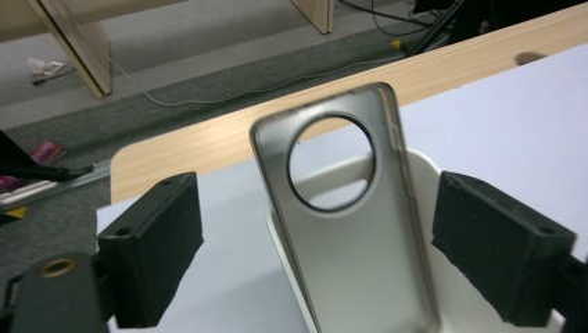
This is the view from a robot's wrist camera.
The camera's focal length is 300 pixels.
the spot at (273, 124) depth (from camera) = 15 centimetres
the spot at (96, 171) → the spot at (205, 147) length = 112 centimetres
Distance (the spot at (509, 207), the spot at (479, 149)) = 26 centimetres
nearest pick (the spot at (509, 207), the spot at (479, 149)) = The spot at (509, 207)
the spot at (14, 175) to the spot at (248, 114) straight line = 116 centimetres
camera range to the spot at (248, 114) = 38 centimetres
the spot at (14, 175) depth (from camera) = 106 centimetres
